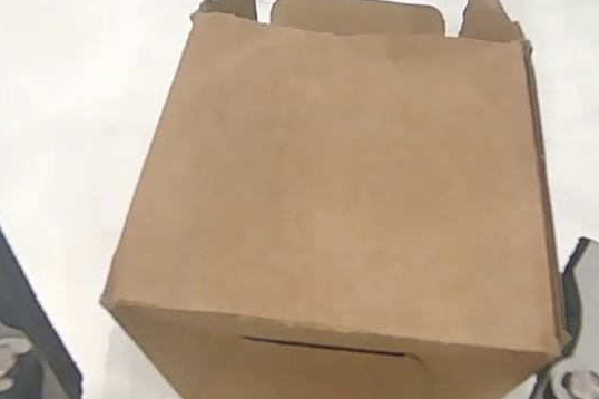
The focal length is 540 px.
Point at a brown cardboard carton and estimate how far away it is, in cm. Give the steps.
Location: (333, 202)
Opposite edges: (136, 187), (551, 214)
Apparent size = sqrt((551 - 136)^2 + (214 - 187)^2) = 416 px
Physical size: about 8.0 cm
Distance from the camera = focal length * physical size / apparent size = 540 * 8.0 / 416 = 10.4 cm
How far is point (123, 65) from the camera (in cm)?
23.8
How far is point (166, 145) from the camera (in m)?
0.110
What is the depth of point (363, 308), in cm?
9.2
